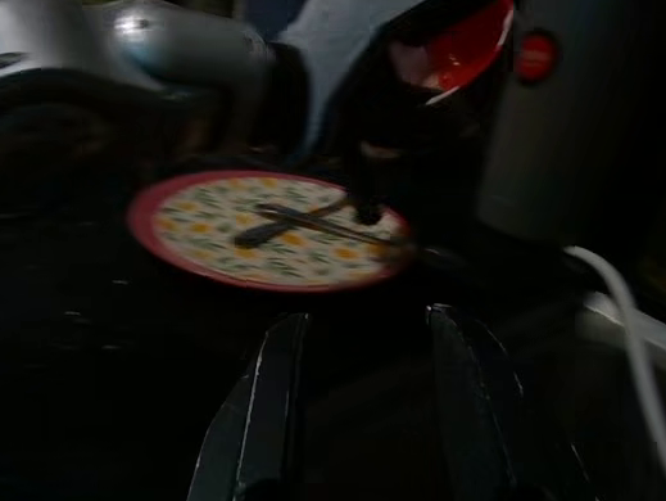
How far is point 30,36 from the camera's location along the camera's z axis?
0.562ft

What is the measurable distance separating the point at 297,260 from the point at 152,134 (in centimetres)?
17.2

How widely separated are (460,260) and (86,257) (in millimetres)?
276

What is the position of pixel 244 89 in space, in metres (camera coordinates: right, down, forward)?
(-0.038, -0.069, 0.219)

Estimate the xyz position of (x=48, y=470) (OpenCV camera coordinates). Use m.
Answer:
(-0.111, 0.086, 0.198)

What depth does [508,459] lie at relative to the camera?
0.221 ft

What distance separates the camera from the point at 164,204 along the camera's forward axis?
396mm

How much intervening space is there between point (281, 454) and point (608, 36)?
0.43m

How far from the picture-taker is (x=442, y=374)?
94 mm

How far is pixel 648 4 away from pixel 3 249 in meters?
0.48

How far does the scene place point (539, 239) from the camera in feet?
1.52

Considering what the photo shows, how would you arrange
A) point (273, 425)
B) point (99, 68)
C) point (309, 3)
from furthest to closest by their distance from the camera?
1. point (309, 3)
2. point (99, 68)
3. point (273, 425)

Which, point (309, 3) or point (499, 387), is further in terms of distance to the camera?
point (309, 3)

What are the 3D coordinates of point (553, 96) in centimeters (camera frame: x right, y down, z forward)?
(17.9, -12.5, 41.8)

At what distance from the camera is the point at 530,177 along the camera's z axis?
0.45 metres

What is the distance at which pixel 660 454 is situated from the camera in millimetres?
376

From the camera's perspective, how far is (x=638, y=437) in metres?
0.39

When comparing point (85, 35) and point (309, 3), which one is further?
point (309, 3)

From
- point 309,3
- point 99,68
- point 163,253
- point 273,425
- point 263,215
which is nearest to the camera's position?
point 273,425

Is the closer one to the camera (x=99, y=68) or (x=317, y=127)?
(x=99, y=68)

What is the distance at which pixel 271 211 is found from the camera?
0.42 metres

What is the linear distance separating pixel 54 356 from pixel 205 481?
0.23 metres

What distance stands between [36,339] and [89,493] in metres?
0.10
